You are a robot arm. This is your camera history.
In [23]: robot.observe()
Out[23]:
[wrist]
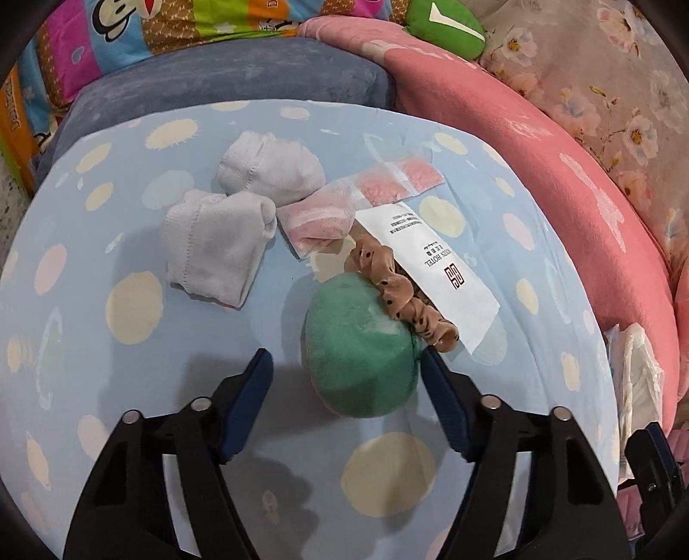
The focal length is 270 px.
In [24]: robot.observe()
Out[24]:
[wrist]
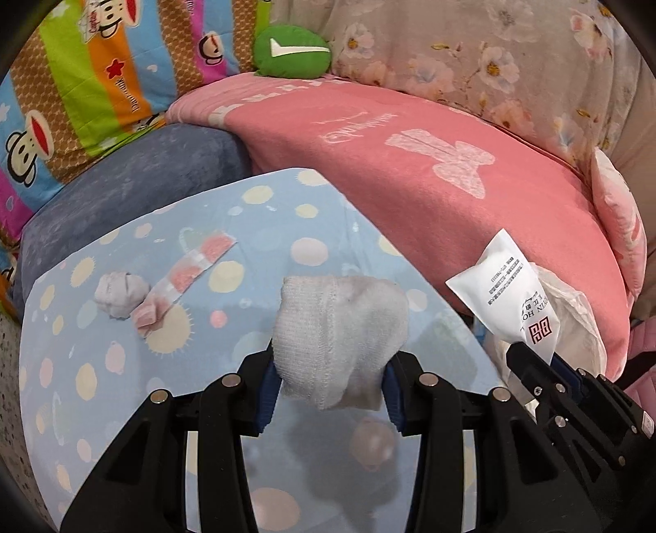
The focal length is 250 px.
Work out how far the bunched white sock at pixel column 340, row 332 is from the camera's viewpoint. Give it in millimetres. 89
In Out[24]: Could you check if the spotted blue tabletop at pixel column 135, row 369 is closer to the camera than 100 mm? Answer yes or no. no
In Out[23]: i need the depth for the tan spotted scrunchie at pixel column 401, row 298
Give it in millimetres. 114
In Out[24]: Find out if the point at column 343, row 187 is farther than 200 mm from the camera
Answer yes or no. yes
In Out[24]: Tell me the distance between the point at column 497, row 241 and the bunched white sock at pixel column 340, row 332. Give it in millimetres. 121
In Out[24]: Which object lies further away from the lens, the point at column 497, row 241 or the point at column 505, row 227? point at column 505, row 227
